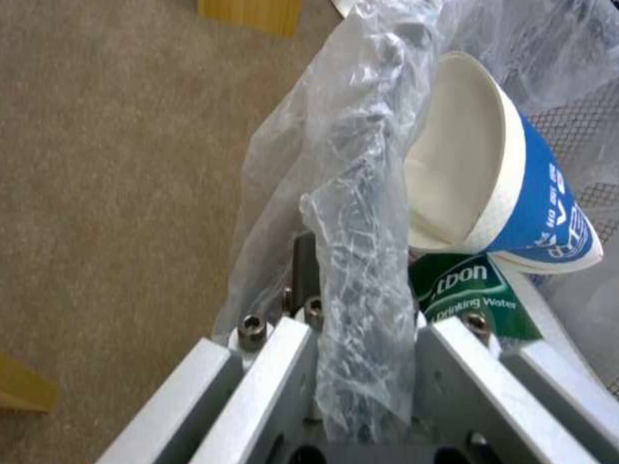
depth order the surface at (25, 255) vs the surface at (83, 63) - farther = The surface at (83, 63)
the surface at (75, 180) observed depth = 21in
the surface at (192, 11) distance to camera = 31in
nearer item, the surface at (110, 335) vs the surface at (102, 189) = The surface at (110, 335)
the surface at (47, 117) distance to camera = 23in
